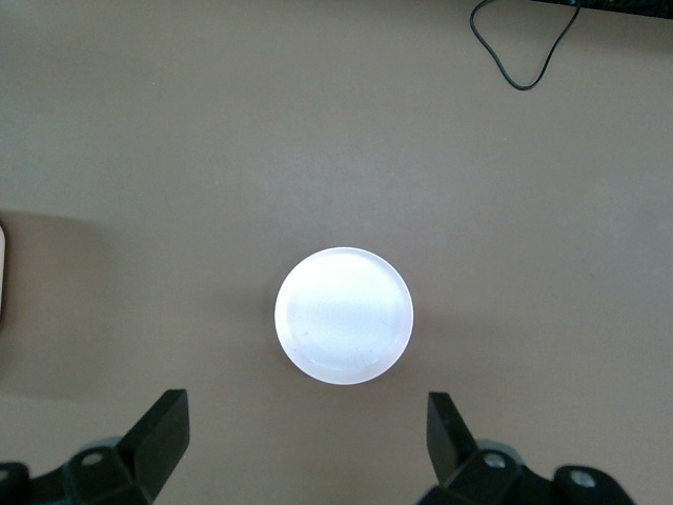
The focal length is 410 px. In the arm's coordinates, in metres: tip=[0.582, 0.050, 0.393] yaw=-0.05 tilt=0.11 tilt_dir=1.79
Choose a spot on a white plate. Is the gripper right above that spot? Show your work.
White plate: at (344, 309)
Going straight down, the gripper lands at: (337, 295)
Gap right in the picture ≈ 0.010 m
Gap up in the picture ≈ -0.021 m
Picture right, in the arm's axes = (cos(yaw), sin(yaw)) = (cos(-0.05), sin(-0.05)) = (0.999, -0.050)
Picture up, in the arm's axes = (-sin(yaw), cos(yaw)) = (0.050, 0.999)
Move = gap right · picture right + gap up · picture up = 0.010 · (0.999, -0.050) + (-0.021) · (0.050, 0.999) = (0.009, -0.021) m
New position = tip + move = (0.582, 0.050) + (0.009, -0.021) = (0.591, 0.029) m
Distance to move = √(0.009² + (-0.021)²) = 0.023 m
Lined up (within 0.02 m)? 0.023 ≥ 0.02, so no
